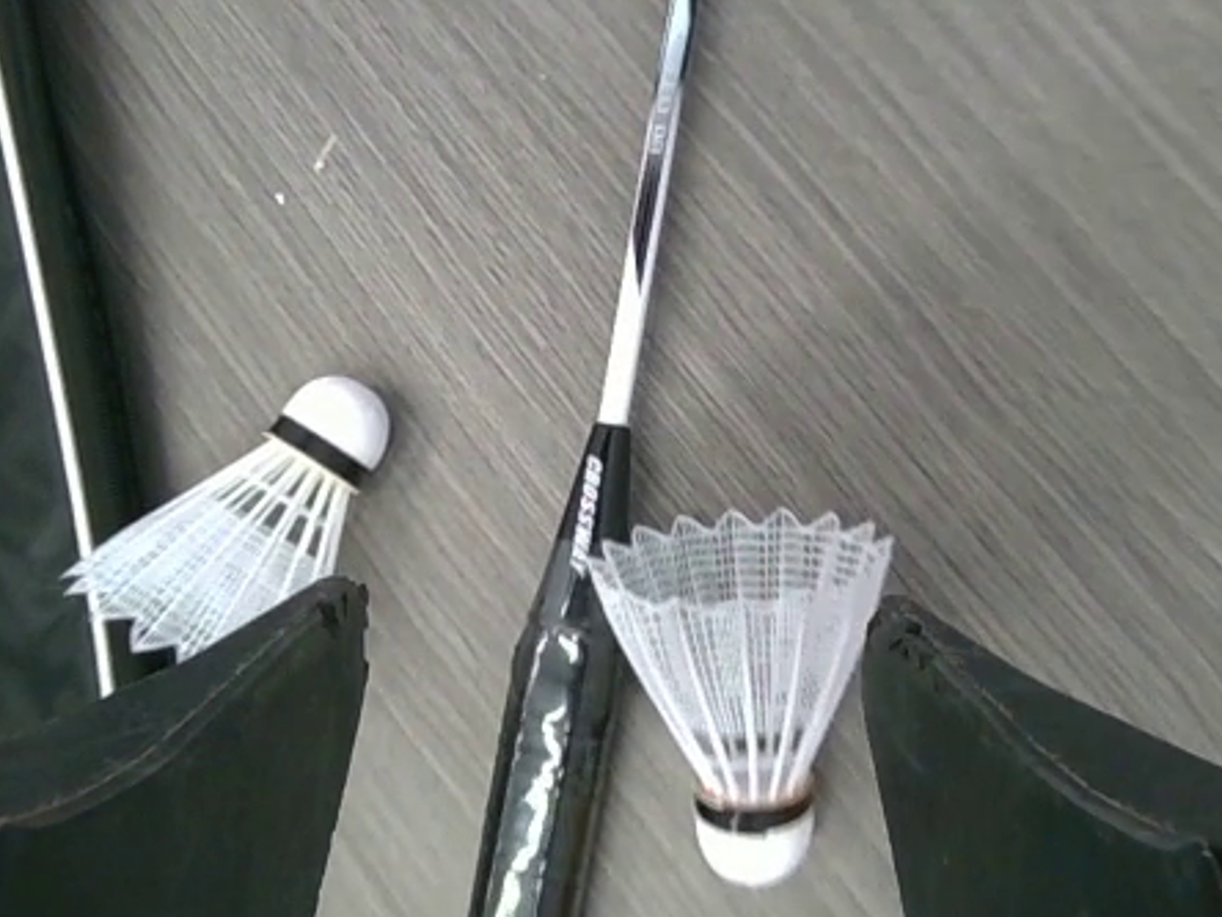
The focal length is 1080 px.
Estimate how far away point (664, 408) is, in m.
0.263
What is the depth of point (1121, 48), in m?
0.239
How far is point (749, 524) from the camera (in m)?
0.247
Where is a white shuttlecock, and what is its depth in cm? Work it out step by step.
Location: (205, 563)
Endpoints: (129, 626), (389, 422)
Span in pixels = sqrt((389 - 129)^2 + (626 - 422)^2) = 330 px
Actual span ≈ 7.6 cm
Depth = focal length * actual span / span in pixels = 1080 * 7.6 / 330 = 24.9 cm
